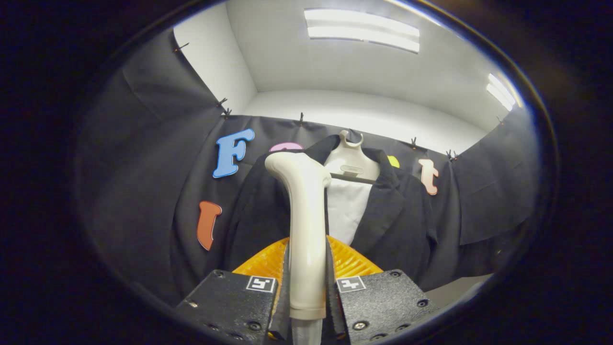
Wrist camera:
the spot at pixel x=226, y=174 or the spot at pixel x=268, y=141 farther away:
The spot at pixel x=268, y=141
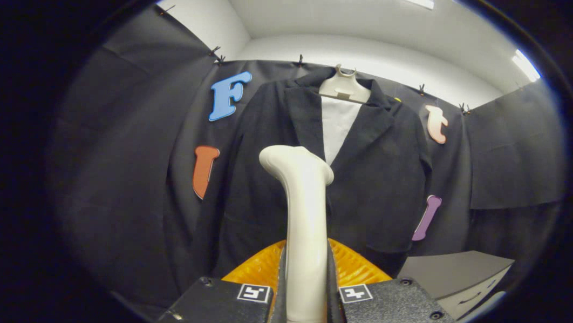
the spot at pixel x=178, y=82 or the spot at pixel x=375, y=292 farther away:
The spot at pixel x=178, y=82
